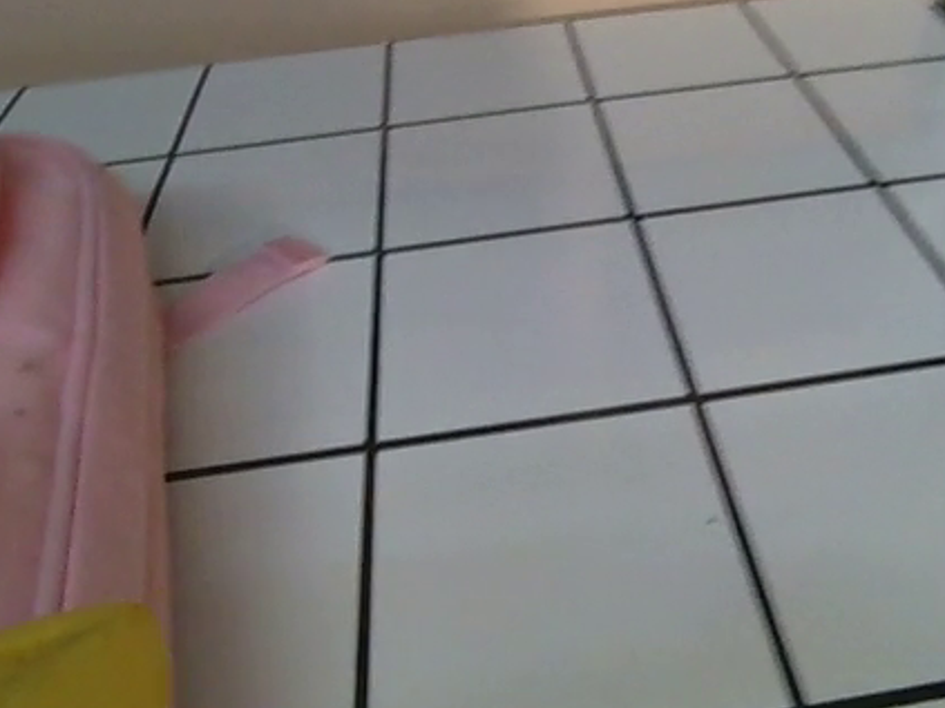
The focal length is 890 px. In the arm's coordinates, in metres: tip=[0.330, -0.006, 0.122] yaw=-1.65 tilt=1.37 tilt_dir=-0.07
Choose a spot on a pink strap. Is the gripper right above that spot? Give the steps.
Pink strap: pixel (211, 302)
Where the gripper would land: below the image
Gap right in the image ≈ -0.144 m
Gap up in the image ≈ 0.207 m
Image right, in the arm's axes = (cos(yaw), sin(yaw)) = (cos(-1.65), sin(-1.65)) = (-0.079, -0.997)
Image up, in the arm's axes = (-sin(yaw), cos(yaw)) = (0.997, -0.079)
Move = gap right * image right + gap up * image up = -0.144 * (-0.079, -0.997) + 0.207 * (0.997, -0.079) = (0.218, 0.127) m
New position = tip + move = (0.330, -0.006) + (0.218, 0.127) = (0.548, 0.121) m
Distance to move = sqrt(0.218^2 + 0.127^2) = 0.252 m
Lined up (within 0.02 m)? 0.252 >= 0.02, so no
